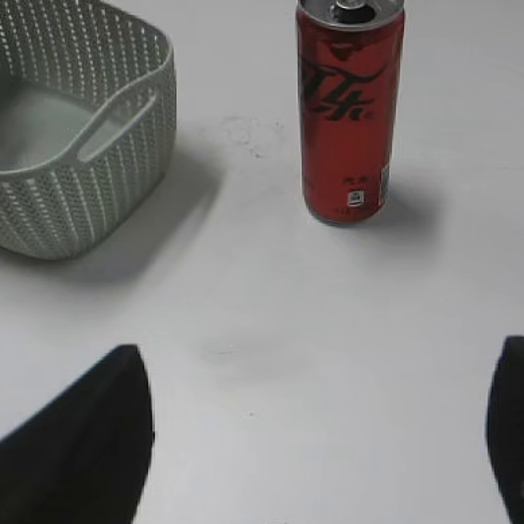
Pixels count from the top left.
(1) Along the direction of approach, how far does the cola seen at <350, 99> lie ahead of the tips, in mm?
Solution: 244 millimeters
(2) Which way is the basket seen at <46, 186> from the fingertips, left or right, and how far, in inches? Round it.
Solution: left by 6 inches
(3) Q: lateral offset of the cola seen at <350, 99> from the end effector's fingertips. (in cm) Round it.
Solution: right by 2 centimeters
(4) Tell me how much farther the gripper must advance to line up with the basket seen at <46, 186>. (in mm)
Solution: 235 millimeters
